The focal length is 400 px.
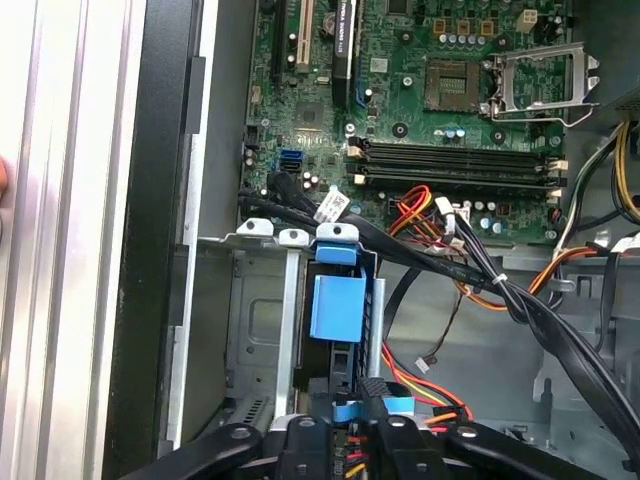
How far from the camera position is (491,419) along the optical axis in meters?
0.313

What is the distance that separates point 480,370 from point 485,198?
136 millimetres

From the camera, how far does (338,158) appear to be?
0.309 meters

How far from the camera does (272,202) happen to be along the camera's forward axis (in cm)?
25.8

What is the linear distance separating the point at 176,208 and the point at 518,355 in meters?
0.287

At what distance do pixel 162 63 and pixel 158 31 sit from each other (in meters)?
0.013

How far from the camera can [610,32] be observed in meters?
0.267

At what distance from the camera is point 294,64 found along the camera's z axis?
30.9 centimetres

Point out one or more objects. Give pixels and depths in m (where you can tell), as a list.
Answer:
- disk (339,301): 0.164 m
- black connector (448,411)

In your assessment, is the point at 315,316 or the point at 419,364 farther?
the point at 419,364

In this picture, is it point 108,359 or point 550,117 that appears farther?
point 108,359

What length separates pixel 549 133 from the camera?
0.303 metres

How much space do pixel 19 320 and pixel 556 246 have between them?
1.428 ft

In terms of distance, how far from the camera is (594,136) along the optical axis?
310 mm

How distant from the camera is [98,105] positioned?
338 mm

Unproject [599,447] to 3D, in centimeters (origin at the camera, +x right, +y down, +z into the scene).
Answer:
(17.9, 12.9, 25.0)

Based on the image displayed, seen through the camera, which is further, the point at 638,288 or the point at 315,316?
the point at 638,288

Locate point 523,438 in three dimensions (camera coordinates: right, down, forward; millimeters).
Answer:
(160, 150, 304)
